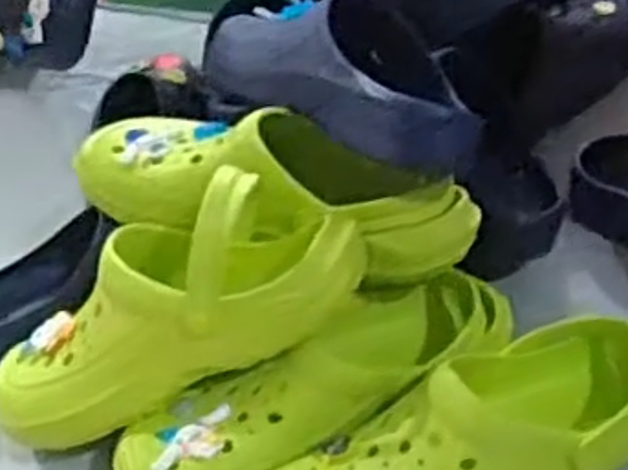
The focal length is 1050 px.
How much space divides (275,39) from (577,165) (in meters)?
0.252

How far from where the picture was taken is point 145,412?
2.238ft

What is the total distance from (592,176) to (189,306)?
341 mm

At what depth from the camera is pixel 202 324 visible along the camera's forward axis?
0.632 metres

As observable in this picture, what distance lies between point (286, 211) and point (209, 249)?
87 millimetres

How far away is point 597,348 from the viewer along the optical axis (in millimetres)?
686

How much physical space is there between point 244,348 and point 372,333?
0.135 meters

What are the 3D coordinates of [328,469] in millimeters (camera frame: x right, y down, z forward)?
(9, 140, 626)

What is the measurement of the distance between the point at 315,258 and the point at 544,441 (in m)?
0.171

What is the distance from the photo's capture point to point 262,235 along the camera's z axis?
0.724 m

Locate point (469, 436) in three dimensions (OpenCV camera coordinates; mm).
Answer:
(90, 116, 599)

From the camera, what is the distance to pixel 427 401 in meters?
0.624

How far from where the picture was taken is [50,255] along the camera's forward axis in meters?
0.847

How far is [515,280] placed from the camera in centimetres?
83.6

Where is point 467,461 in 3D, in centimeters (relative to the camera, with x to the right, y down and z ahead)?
(8.8, 13.0, 59.5)

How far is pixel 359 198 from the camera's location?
68.6cm

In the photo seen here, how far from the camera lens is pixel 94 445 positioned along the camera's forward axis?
731mm

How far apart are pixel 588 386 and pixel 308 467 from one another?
0.202m
